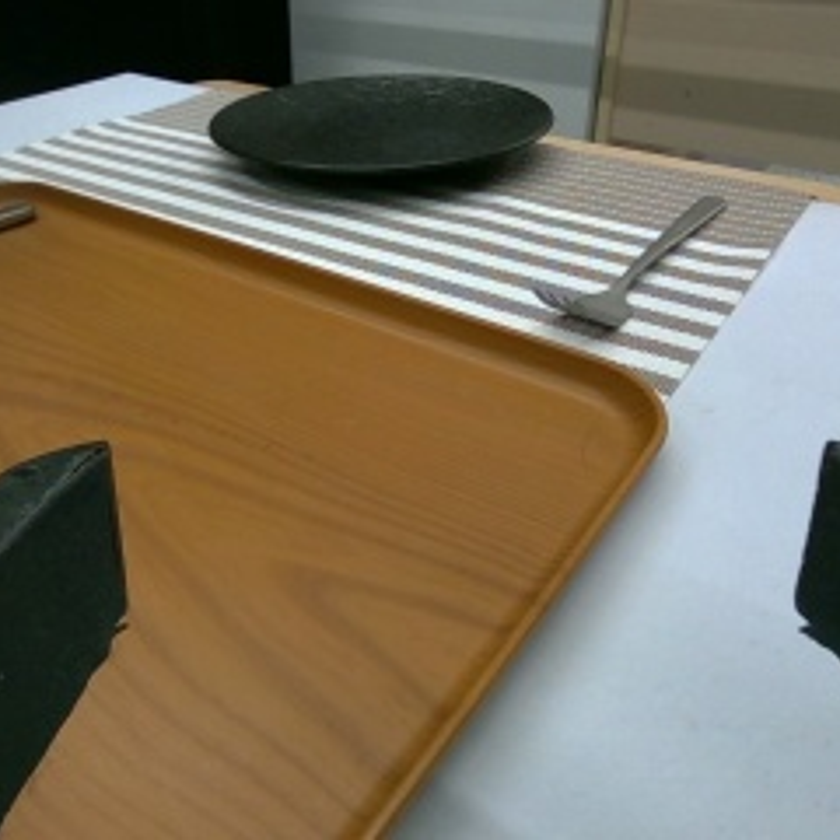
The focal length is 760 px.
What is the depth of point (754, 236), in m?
0.360
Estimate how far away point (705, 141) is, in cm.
140.3
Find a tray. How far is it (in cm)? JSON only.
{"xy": [383, 456], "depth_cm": 22.9}
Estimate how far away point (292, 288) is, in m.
0.316
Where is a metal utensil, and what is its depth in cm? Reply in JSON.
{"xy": [600, 306], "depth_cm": 30.3}
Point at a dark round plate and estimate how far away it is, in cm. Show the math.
Location: (358, 124)
Edges: (211, 124), (551, 124)
Apparent span = 551 − 211 = 340 px
Real span ≈ 20.3 cm
Depth = focal length × real span ÷ apparent span = 760 × 20.3 ÷ 340 = 45.4 cm
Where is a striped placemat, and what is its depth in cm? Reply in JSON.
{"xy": [554, 218], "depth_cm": 38.3}
